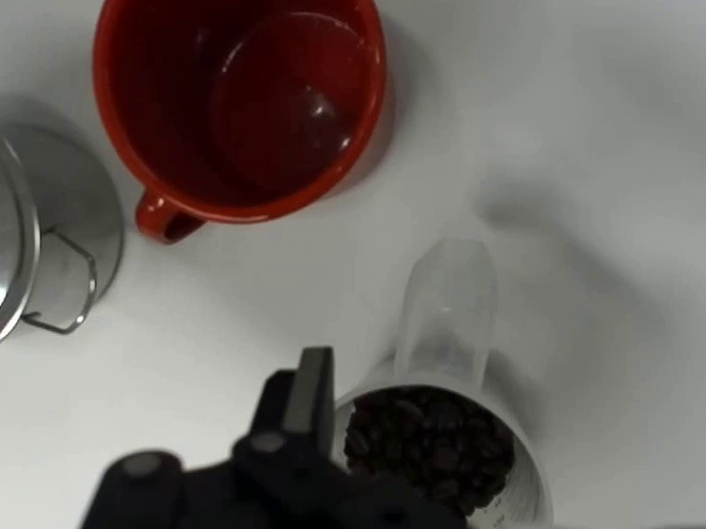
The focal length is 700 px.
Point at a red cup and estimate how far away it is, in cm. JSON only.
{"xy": [243, 82], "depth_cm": 29.4}
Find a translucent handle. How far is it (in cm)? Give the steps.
Pixel: (446, 327)
Endpoints: (403, 303), (494, 317)
Size in pixels = √((494 − 403)² + (317 − 303)²) = 92 px
True size ≈ 3.9 cm
Depth = focal length × true size / size in pixels = 700 × 3.9 / 92 = 29.7 cm
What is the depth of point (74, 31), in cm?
30.1
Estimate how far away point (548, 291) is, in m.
0.292
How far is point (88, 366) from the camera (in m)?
0.323
